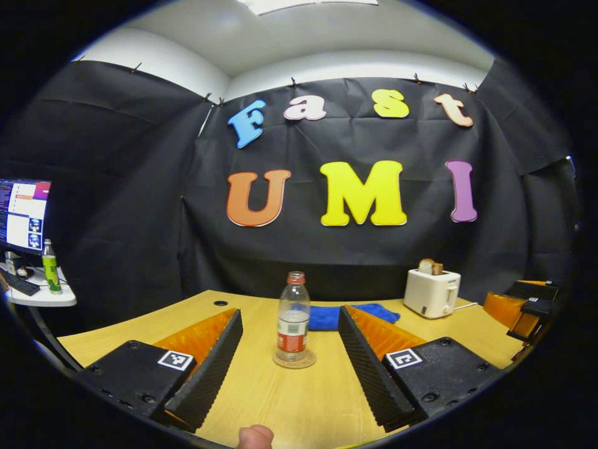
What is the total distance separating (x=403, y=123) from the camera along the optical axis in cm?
75.3

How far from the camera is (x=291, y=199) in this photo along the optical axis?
31.15 inches

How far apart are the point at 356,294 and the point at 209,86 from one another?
5.862ft

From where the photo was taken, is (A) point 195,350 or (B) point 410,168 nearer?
(A) point 195,350

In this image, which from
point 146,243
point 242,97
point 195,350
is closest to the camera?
point 195,350

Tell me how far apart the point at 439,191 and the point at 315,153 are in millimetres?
574

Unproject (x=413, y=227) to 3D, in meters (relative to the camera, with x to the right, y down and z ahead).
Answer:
(0.455, 0.010, 0.699)

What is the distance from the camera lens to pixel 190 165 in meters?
0.941

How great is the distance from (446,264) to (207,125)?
1544 millimetres

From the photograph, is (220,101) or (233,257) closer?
(233,257)

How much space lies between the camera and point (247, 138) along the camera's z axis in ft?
2.988

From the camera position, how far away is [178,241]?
2.834ft

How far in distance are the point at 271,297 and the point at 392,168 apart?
78.8cm

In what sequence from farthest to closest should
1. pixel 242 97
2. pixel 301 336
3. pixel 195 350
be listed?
pixel 242 97 → pixel 301 336 → pixel 195 350

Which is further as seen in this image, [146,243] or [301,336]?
[146,243]

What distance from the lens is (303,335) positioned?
311 millimetres

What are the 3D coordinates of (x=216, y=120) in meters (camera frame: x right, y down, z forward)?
(-0.507, -0.739, 1.007)

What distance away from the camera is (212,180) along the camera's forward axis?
2.918 feet

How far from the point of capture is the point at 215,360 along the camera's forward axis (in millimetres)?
71

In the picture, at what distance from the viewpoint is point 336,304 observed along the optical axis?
65.6cm

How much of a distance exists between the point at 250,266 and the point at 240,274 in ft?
0.201

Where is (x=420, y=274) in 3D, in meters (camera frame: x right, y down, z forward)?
(0.378, 0.171, 0.516)

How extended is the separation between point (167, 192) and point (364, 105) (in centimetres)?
110.9
